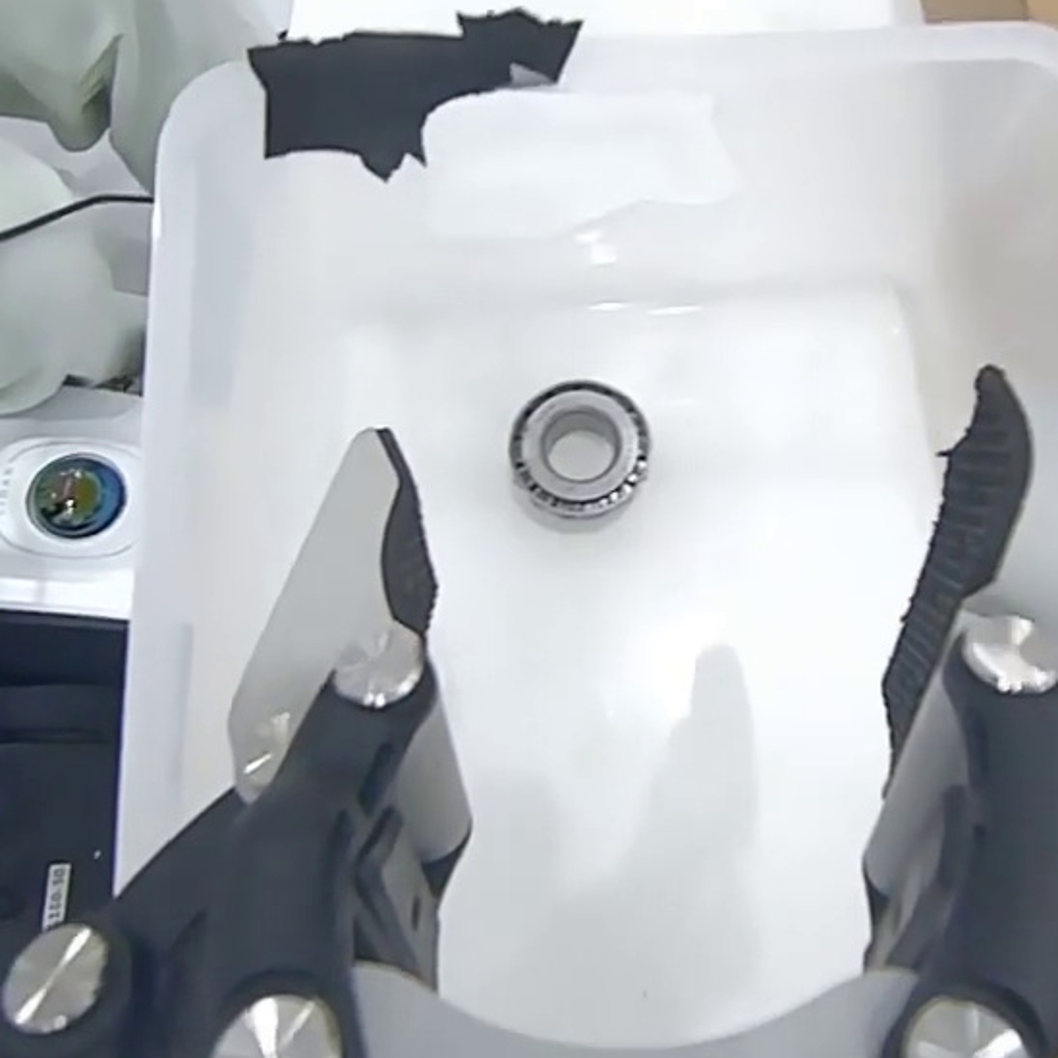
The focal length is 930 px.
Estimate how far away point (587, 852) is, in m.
0.230
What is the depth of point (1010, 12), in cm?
24.3
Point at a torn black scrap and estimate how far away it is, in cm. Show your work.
Pixel: (356, 93)
Endpoints: (267, 118), (554, 80)
Apparent size = sqrt((554 - 267)^2 + (118 - 80)^2) = 290 px
Physical size ≈ 6.1 cm
Depth = focal length * physical size / apparent size = 930 * 6.1 / 290 = 19.6 cm
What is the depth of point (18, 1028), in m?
0.067
